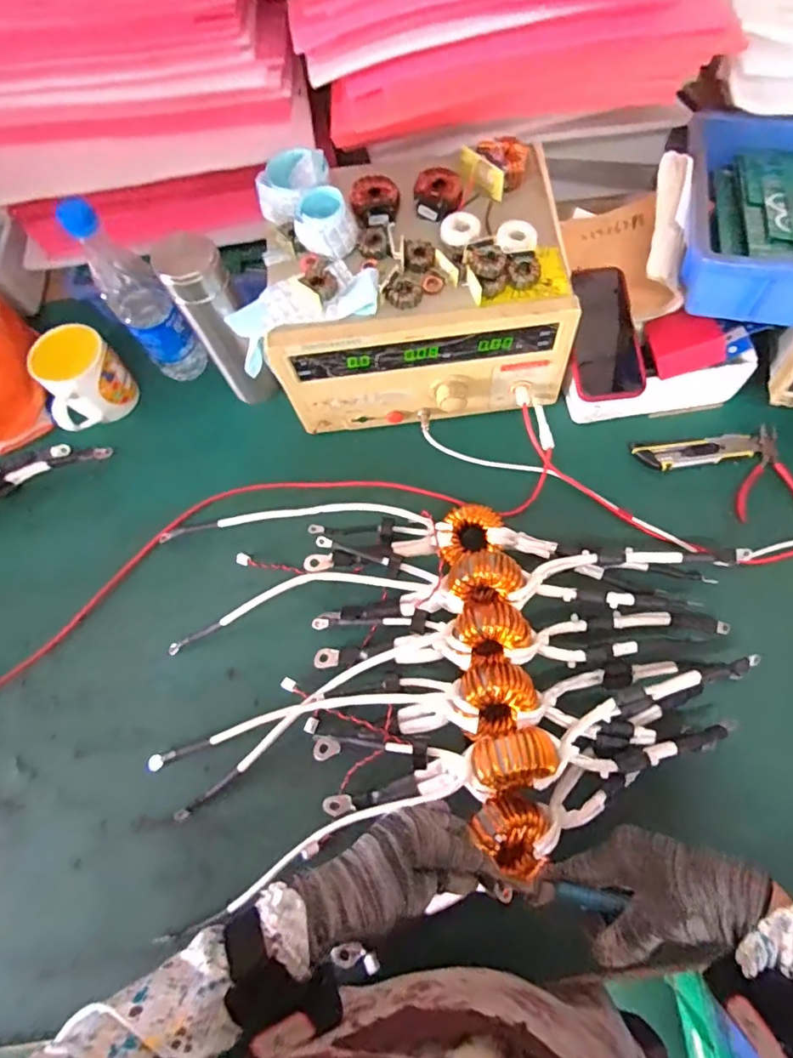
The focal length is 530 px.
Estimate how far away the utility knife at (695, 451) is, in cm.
64.5
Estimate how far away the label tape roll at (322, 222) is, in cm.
53.2
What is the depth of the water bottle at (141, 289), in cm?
62.1
